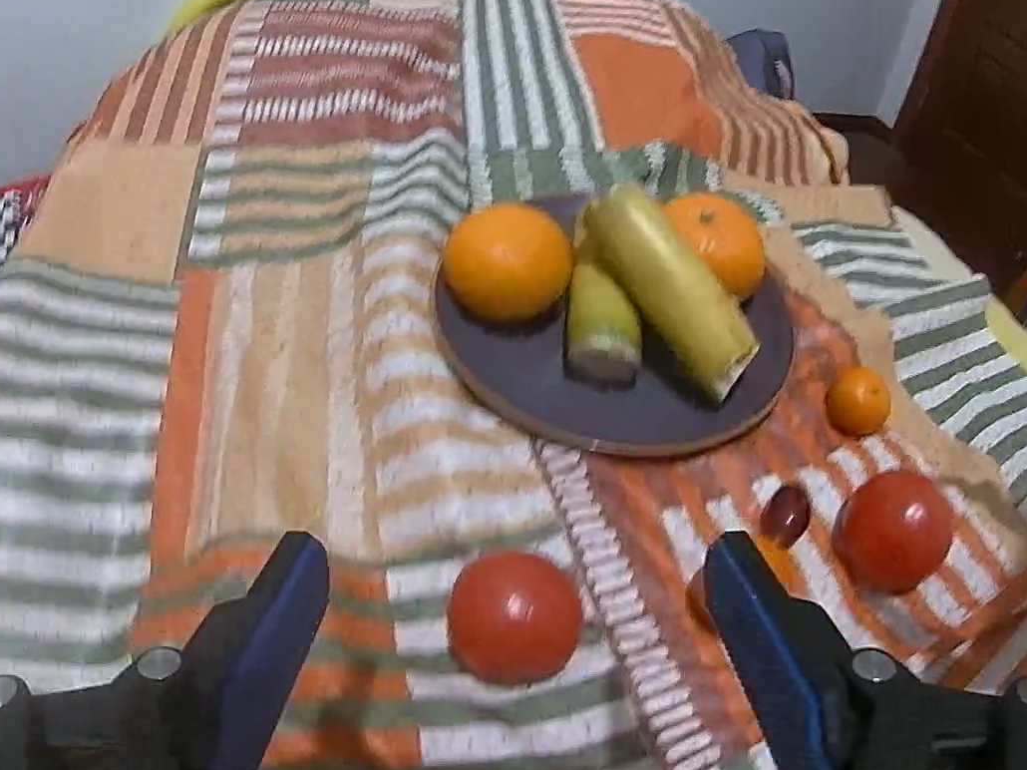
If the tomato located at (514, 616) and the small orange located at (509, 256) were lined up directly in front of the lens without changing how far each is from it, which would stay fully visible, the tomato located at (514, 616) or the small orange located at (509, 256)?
the tomato
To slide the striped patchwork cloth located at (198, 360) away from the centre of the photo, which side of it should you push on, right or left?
right
